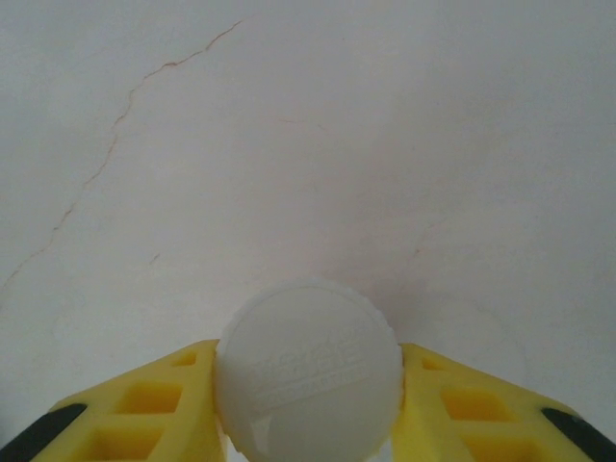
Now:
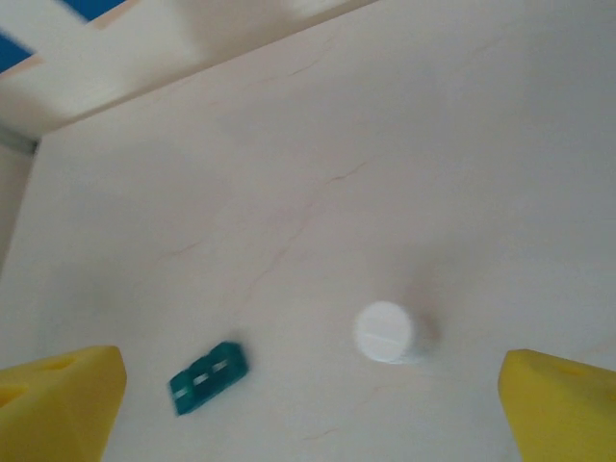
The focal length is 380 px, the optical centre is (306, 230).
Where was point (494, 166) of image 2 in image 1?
[467, 28]
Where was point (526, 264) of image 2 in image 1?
[541, 212]
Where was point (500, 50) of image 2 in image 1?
out of view
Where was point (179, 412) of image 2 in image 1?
out of view
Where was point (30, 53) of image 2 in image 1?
out of view
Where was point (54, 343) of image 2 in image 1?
out of view
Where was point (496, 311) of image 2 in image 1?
[492, 310]
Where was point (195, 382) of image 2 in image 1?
out of view
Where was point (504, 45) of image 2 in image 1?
out of view
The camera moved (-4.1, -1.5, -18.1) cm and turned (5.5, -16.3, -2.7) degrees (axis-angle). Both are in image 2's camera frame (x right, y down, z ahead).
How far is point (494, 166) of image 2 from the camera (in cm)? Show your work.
Same point in image 1: (467, 28)
Lens distortion: small
Corrected for the turn = (467, 28) rotated by (-5.5, 16.3, 2.7) degrees = (614, 52)
Parallax in x = 614 − 494 = 120 px
Pixels from centre = 614 − 306 = 308 px
Depth = (focal length × move right − pixels from centre × move ahead) ÷ parallax = (380 × (-4.1) − 308 × (-18.1)) ÷ 120 = (-1558 − (-5574.8)) ÷ 120 = 4016.8 ÷ 120 = 33.5 cm
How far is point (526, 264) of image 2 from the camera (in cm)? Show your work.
Same point in image 1: (541, 212)
Lens distortion: small
Corrected for the turn = (541, 212) rotated by (-5.5, 16.3, 2.7) degrees = (729, 266)
Parallax in x = 729 − 526 = 203 px
Pixels from centre = 729 − 306 = 423 px
Depth = (focal length × move right − pixels from centre × move ahead) ÷ parallax = (380 × (-4.1) − 423 × (-18.1)) ÷ 203 = (-1558 − (-7656.3)) ÷ 203 = 6098.3 ÷ 203 = 30.0 cm
